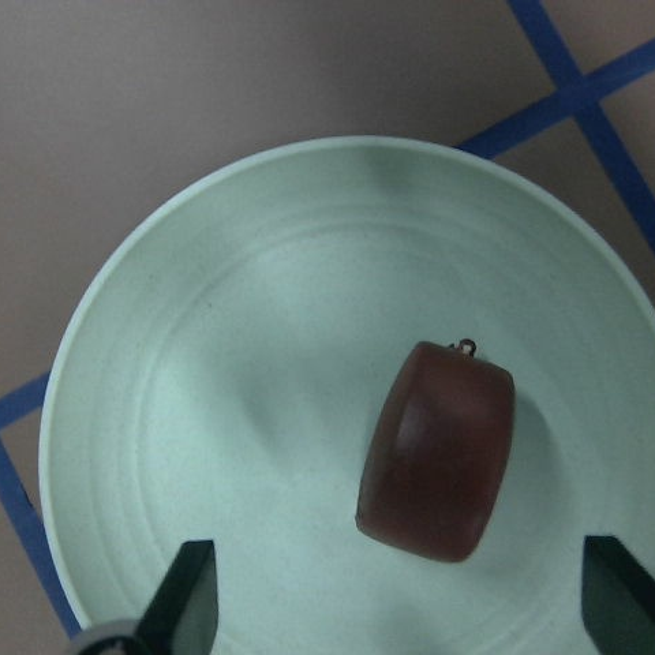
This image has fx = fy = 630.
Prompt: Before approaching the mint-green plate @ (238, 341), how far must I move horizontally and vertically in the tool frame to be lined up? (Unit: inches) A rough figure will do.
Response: left: 2; up: 2

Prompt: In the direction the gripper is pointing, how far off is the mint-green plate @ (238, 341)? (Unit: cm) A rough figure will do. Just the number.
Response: 6

